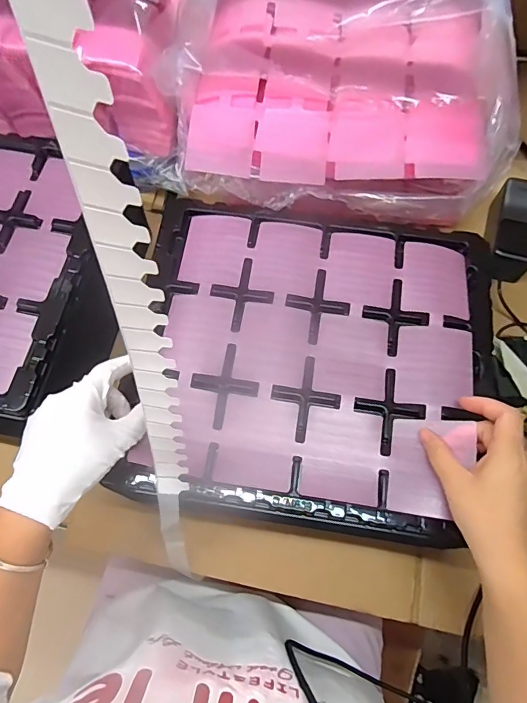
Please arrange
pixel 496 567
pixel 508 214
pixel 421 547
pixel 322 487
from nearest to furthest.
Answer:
pixel 496 567 < pixel 322 487 < pixel 421 547 < pixel 508 214

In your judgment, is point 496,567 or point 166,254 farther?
point 166,254

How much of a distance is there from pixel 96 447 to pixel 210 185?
0.36 meters

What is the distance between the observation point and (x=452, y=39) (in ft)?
1.74

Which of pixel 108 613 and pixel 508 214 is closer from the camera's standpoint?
pixel 108 613

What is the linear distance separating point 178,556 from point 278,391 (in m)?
0.20

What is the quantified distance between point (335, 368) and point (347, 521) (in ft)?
0.49

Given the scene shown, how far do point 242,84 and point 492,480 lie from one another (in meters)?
0.49

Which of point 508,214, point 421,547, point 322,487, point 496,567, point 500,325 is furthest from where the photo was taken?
point 508,214

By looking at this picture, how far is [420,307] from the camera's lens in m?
0.48

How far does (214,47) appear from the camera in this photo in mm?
535

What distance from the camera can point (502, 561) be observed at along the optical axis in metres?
0.33

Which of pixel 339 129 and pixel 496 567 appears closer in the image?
pixel 496 567

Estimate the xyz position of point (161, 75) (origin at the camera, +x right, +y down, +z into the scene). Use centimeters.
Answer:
(-11.0, -29.0, 49.6)

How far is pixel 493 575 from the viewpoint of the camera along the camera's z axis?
13.07 inches

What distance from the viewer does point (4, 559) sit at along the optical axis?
31.8 centimetres

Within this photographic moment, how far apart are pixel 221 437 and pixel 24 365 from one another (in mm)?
209

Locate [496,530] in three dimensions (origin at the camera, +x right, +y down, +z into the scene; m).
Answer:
(0.179, 0.139, 0.334)

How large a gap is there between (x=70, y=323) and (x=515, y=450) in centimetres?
42.2

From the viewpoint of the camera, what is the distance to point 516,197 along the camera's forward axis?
61.7cm

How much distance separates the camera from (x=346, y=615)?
1.778ft

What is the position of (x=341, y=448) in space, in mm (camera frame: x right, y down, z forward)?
(75, 96, 422)

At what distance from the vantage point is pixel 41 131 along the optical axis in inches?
23.81
